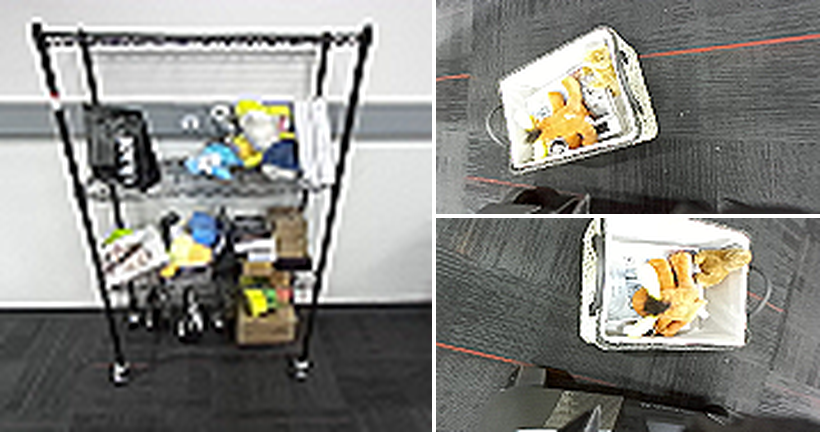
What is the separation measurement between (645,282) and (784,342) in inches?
32.08

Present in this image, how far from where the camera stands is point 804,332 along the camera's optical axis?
3.024ft

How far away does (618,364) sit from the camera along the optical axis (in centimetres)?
57.4

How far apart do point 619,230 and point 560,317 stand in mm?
251

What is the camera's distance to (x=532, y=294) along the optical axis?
480 mm

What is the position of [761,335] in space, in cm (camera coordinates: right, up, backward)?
(53.9, -1.8, -80.5)

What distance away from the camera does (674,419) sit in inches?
16.03

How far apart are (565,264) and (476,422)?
410mm

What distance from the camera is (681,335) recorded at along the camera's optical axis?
1.855 ft

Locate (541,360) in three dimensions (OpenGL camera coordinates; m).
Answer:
(-0.200, -0.072, -0.494)

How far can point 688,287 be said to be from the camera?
0.457m

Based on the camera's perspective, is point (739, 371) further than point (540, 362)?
Yes

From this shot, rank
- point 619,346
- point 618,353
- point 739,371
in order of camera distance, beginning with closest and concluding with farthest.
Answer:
point 619,346 → point 618,353 → point 739,371

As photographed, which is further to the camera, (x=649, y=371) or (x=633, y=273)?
(x=649, y=371)

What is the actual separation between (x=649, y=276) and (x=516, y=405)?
0.300 metres

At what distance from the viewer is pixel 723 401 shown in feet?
2.423

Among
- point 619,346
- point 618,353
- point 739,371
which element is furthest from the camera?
point 739,371

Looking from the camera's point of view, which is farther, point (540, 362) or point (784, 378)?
point (784, 378)

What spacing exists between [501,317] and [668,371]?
18.83 inches

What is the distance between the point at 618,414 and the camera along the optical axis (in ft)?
1.153

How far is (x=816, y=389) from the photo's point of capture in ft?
3.201

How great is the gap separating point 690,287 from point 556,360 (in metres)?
0.364

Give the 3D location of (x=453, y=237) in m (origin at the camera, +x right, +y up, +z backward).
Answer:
(-0.352, 0.192, -0.416)
